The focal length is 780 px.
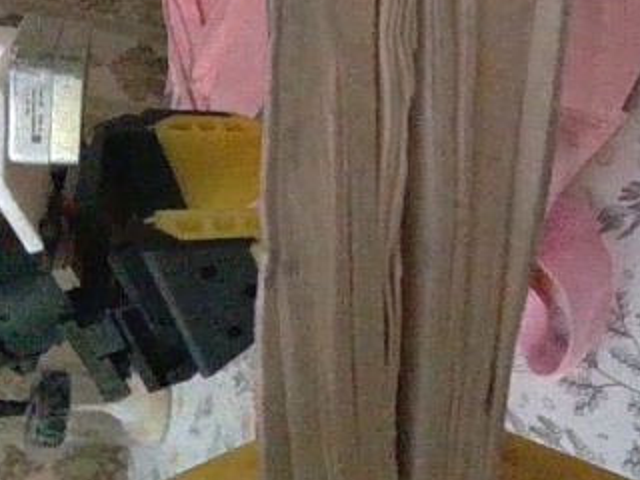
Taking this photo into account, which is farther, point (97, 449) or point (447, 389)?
point (97, 449)

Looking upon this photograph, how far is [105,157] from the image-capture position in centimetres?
31.6

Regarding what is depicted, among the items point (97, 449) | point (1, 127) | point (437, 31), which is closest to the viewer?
point (437, 31)

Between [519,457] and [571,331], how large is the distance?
222 mm

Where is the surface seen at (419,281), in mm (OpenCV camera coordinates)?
(8, 3, 60)

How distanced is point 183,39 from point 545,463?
0.557 metres

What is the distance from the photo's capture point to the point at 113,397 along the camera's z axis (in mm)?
300

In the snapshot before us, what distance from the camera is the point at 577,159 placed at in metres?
0.291

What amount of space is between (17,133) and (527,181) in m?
0.232

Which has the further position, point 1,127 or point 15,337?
point 15,337

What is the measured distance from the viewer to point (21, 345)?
30.2cm

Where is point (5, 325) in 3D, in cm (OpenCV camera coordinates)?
(-11.4, 3.0, 29.5)

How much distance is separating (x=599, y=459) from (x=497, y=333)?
25.5 centimetres

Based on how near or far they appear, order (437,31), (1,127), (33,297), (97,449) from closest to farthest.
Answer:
(437,31), (1,127), (33,297), (97,449)

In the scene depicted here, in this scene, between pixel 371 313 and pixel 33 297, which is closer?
pixel 371 313

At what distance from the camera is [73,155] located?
26.8 centimetres

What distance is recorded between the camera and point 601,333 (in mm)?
293

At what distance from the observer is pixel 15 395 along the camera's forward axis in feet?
2.641

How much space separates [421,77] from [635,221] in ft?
0.821

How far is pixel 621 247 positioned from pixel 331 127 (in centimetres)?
25.6

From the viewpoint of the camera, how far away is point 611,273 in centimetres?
29.1

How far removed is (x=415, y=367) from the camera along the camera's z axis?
0.061 metres

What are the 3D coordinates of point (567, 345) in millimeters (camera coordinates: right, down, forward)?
(93, 39, 294)
